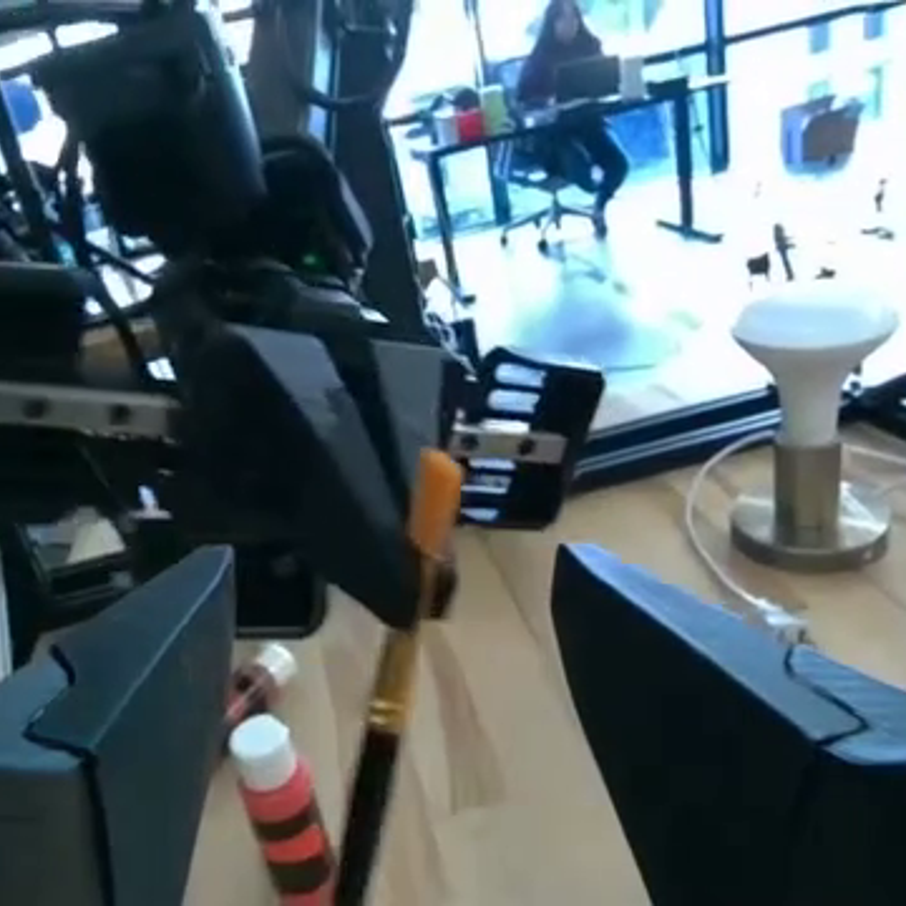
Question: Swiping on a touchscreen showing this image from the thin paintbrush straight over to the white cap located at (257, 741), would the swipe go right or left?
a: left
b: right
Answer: a

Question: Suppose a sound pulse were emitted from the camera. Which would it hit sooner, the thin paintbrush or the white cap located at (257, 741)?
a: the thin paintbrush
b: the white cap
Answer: a

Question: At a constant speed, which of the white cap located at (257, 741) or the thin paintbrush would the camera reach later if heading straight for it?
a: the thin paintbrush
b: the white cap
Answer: b

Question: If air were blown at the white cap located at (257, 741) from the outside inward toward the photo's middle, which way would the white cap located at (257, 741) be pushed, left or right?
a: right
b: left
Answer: a

